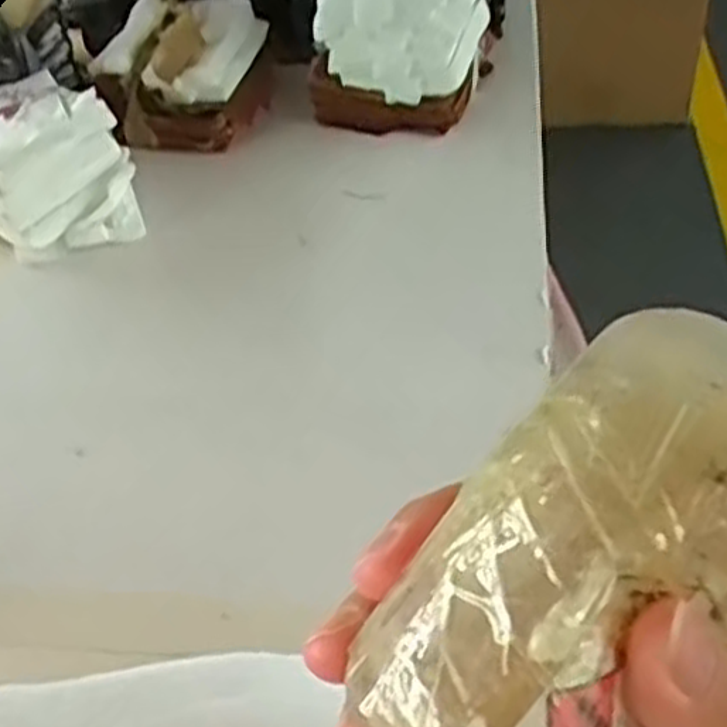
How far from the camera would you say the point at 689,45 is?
7.493 feet

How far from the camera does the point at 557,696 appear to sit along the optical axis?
157 mm

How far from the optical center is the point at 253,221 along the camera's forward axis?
0.816 metres

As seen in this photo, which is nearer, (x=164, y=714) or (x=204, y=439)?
(x=164, y=714)

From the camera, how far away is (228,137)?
0.861 metres

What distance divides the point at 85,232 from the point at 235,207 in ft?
0.408

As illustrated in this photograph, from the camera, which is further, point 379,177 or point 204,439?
point 379,177

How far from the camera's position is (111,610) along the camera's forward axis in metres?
0.542

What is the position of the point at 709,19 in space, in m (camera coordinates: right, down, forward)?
(0.797, -0.795, 2.349)

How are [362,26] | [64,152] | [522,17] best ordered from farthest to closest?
[522,17] > [362,26] > [64,152]

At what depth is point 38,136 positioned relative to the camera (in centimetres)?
73.0

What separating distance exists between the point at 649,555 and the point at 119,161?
69.1 cm

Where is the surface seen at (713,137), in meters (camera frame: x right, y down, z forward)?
(0.778, -0.502, 2.263)

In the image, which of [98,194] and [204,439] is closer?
[204,439]

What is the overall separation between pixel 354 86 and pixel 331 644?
0.731m

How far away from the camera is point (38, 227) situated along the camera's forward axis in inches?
29.98

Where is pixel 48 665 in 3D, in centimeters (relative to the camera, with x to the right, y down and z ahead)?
(-16.6, 15.9, 51.9)

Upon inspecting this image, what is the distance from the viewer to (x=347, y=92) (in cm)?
87.0

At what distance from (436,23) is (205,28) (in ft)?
0.671

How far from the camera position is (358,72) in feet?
2.787

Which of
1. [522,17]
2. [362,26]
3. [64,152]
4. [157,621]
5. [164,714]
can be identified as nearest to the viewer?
[164,714]

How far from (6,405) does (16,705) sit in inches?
17.85
